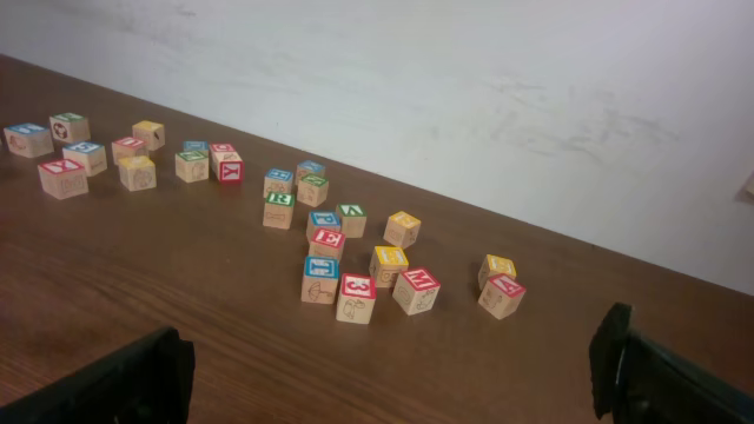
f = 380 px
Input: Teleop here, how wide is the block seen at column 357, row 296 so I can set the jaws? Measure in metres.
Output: That'd be about 0.031 metres.
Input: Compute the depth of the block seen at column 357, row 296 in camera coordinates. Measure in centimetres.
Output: Its depth is about 32.8 centimetres.
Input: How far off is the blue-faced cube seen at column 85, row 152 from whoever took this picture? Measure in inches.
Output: Around 17.5 inches.
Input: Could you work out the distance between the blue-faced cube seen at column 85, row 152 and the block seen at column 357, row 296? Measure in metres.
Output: Around 0.373 metres, point to point.
